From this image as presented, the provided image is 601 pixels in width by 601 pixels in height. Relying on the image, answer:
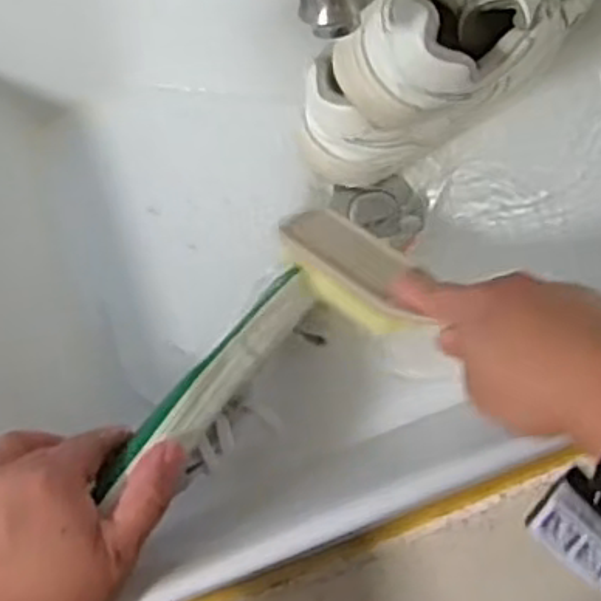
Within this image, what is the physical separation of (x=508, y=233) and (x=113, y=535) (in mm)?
293

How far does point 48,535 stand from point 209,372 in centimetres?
10.5

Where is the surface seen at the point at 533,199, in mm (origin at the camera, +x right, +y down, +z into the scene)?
(147, -64, 568)

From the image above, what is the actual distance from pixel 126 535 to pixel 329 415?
143mm

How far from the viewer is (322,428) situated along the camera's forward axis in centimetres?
50.4

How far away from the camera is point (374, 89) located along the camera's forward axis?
48.3 centimetres

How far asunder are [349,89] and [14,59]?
214mm

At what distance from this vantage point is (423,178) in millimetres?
585

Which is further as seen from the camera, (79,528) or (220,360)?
(220,360)

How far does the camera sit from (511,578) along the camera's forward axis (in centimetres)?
52.2

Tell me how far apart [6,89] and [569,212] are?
35.4 cm

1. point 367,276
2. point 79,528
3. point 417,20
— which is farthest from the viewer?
point 367,276

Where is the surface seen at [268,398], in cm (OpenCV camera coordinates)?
(-1.6, 5.3, 51.5)

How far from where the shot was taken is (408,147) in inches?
21.59

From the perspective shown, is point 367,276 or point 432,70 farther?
point 367,276

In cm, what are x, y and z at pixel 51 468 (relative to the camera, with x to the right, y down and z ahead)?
(-10.3, 6.9, 41.0)

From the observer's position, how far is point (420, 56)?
17.55 inches

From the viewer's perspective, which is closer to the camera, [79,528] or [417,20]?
[79,528]

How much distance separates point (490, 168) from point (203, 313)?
0.202m

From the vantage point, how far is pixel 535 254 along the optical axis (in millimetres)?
554

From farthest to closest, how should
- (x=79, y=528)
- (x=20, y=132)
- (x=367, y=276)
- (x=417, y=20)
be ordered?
(x=20, y=132)
(x=367, y=276)
(x=417, y=20)
(x=79, y=528)

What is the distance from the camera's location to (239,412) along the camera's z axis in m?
0.483

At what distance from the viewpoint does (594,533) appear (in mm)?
367
